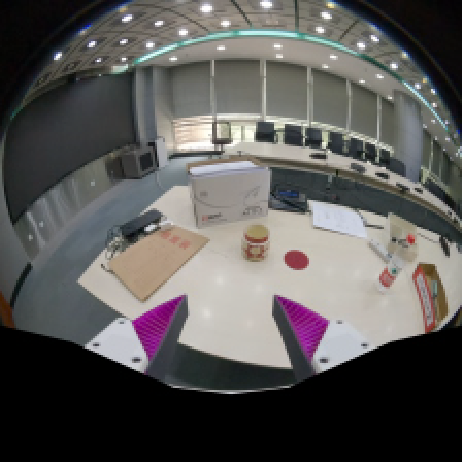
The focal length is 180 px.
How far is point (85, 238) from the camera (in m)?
1.835
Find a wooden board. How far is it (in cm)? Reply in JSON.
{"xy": [157, 260], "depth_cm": 58.1}
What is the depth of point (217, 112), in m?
4.304
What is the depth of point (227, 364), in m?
0.904
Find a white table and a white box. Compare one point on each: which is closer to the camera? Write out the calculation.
White table: pixel (217, 289), depth ≈ 50.0 cm
White box: pixel (229, 190), depth ≈ 67.6 cm
Comparison: 50.0 < 67.6
Closer: white table
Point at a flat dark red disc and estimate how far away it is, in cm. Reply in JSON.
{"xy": [295, 260], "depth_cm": 58.3}
